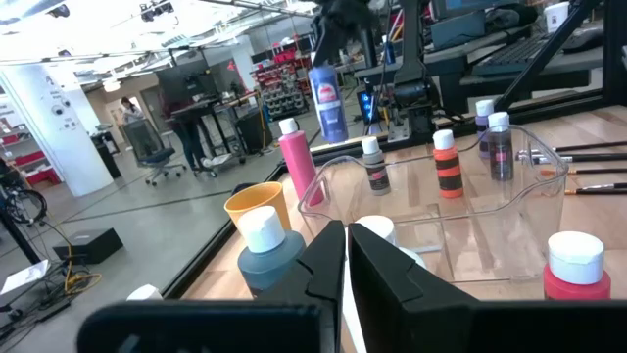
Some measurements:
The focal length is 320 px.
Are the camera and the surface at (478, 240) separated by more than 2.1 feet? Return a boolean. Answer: false
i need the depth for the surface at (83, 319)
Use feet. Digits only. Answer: 6.0
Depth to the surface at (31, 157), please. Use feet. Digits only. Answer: 12.9
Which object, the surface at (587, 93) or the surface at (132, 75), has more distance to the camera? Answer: surface at (132, 75)
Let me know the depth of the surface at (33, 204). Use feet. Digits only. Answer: 10.8
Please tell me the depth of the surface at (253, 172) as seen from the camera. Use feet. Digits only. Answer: 9.5
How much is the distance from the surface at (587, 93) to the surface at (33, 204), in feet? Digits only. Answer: 14.5
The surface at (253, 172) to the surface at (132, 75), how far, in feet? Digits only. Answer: 9.5
